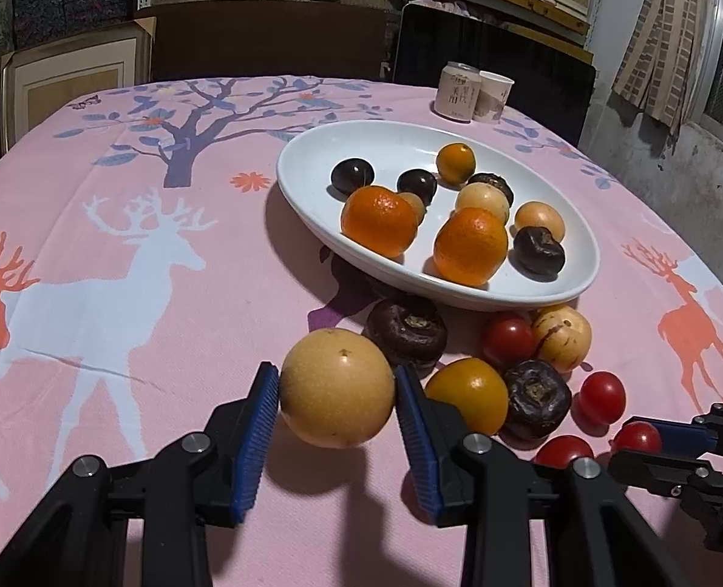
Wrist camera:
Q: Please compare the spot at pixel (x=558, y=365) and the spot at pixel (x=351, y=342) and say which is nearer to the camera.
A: the spot at pixel (x=351, y=342)
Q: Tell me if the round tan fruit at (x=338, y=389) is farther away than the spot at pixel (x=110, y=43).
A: nope
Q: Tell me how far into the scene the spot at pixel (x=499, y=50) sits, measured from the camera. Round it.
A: 115 cm
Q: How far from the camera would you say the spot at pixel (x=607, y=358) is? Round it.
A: 21 cm
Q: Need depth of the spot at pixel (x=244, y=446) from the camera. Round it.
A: 8 cm
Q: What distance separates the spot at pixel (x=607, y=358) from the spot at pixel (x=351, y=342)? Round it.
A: 20 cm
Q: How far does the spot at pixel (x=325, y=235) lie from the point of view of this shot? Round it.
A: 19 cm
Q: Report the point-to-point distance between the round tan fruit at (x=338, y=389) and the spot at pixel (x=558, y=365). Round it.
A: 14 cm
